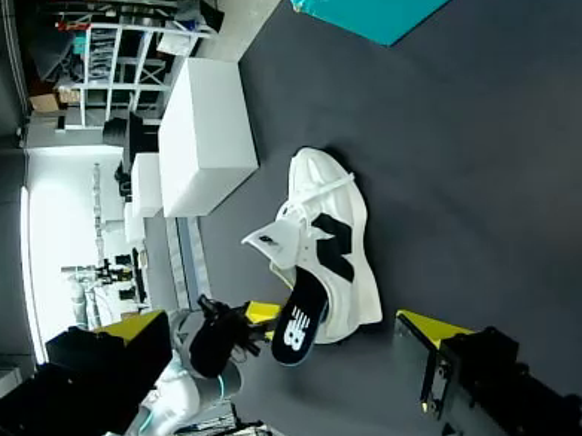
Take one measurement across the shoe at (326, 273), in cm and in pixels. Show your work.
Actual span ≈ 22.2 cm
Edges: (289, 187), (351, 332)
Apparent span = √((351 − 289)² + (332 − 187)²) = 158 px
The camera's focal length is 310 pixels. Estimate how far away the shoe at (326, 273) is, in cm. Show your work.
Depth = focal length × actual span ÷ apparent span = 310 × 22.2 ÷ 158 = 43.6 cm
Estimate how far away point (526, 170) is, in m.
0.239
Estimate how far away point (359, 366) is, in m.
0.443
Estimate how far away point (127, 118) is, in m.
4.328
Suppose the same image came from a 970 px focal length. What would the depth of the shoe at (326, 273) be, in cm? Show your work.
Depth = focal length × actual span ÷ apparent span = 970 × 22.2 ÷ 158 = 136.3 cm
